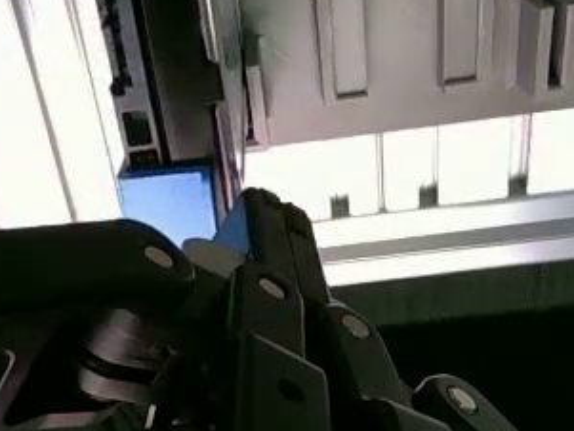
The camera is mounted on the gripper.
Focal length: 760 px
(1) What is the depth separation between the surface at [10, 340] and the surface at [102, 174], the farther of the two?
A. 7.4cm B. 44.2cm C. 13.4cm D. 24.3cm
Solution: D
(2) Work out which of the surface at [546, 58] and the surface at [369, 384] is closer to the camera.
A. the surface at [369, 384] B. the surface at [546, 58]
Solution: A
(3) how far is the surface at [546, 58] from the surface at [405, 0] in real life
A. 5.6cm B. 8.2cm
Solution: A
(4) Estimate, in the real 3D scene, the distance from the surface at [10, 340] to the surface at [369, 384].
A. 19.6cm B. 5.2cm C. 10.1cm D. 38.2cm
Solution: B
